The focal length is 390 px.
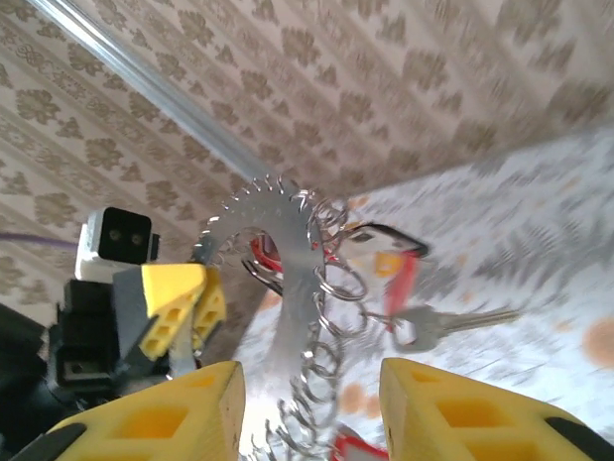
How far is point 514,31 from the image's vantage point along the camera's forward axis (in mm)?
448

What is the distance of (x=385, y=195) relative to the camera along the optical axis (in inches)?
28.74

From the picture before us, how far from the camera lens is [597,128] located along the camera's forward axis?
47.0cm

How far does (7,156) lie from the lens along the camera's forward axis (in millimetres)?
675

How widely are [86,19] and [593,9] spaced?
0.828m

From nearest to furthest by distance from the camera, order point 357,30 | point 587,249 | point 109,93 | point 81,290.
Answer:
point 81,290 < point 587,249 < point 357,30 < point 109,93

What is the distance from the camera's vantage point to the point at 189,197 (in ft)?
2.822

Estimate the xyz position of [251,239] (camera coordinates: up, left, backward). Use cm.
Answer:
(-0.5, 3.3, -22.9)

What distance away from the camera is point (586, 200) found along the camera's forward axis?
419 mm

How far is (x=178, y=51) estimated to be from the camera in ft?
2.388

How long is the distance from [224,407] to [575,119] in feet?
1.941

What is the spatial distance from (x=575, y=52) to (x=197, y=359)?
511 mm

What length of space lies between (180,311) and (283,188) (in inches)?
4.06

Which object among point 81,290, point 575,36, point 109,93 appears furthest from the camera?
point 109,93

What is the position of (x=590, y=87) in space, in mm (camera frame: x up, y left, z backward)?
(173, -343, -462)

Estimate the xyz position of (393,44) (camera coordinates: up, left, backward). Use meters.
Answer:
(0.257, -0.119, -0.530)

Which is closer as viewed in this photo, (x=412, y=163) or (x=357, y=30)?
(x=357, y=30)

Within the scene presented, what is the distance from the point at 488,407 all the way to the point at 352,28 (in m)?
0.564

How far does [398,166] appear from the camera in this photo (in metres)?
0.729

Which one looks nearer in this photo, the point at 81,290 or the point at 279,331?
the point at 279,331

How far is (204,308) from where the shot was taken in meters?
0.243

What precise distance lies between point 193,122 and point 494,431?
896mm
